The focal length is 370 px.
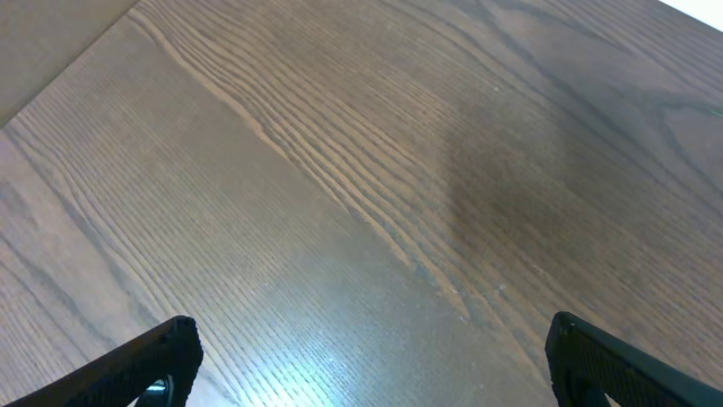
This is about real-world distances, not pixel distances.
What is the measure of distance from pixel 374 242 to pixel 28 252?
0.346m

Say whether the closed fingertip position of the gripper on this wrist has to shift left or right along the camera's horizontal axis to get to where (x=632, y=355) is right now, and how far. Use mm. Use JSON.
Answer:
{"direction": "right", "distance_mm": 51}

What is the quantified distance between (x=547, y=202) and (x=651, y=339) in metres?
0.129

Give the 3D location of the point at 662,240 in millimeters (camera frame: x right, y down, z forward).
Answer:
(245, 29, 298)

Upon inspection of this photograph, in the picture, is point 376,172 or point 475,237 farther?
point 376,172

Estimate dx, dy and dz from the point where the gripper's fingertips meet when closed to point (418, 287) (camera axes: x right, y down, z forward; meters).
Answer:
(0.047, 0.037, 0.216)

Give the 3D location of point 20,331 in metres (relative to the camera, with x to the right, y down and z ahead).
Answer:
(-0.322, 0.119, 0.341)

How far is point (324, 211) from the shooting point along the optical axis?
1.108ft

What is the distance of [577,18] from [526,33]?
5.1 centimetres

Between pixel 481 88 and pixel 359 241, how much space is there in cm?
18.7

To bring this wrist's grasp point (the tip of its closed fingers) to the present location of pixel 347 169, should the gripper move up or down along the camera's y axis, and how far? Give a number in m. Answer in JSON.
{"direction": "up", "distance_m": 0.067}

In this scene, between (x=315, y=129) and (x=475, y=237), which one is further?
(x=315, y=129)

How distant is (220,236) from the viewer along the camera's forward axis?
0.343 meters

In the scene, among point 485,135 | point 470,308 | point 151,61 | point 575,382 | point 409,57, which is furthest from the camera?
point 151,61

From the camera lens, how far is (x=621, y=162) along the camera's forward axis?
0.318m

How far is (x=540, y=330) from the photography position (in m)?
0.292

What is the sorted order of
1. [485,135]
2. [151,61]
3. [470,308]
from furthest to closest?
[151,61] → [485,135] → [470,308]

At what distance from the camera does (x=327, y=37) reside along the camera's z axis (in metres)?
0.386

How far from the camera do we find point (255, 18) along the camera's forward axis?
0.404m

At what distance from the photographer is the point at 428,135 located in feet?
1.132

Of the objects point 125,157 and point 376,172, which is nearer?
point 376,172

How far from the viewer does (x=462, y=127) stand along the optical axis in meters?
0.343

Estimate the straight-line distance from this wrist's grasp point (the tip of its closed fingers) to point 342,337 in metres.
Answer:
0.227

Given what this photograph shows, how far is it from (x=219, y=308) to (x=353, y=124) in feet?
0.685

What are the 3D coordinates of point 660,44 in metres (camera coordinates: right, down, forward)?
(0.279, -0.150, 0.341)

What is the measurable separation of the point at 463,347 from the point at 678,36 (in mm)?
350

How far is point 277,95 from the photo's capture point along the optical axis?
14.77 inches
